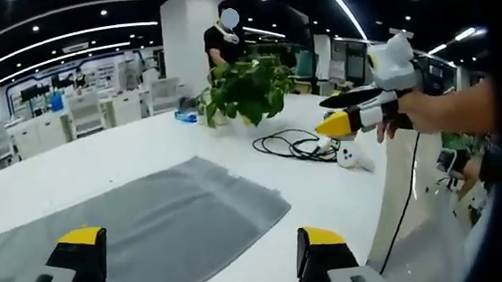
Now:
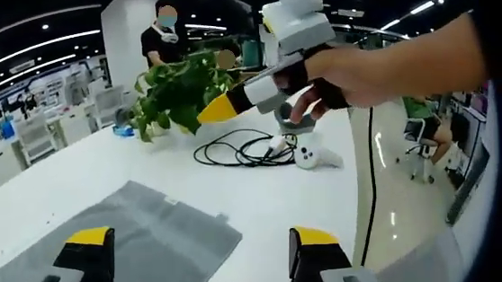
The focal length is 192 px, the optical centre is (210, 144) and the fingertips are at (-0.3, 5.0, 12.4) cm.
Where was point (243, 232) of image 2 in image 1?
[292, 204]
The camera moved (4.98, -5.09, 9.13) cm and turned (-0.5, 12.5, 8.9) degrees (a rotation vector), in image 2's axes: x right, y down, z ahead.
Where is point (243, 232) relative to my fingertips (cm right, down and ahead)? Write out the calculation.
Same point in image 1: (292, 204)
Lens distortion: too large to triangulate
Estimated depth ≈ 30.7 cm
Right of the camera ≈ 5.7 cm
Down from the camera ≈ 15.4 cm
Offset = (right, down, depth) − fingertips = (5.7, 15.4, 30.7) − (-0.3, 5.0, 12.4) = (6.0, 10.4, 18.3) cm
Would the fingertips close on that exact spot? no
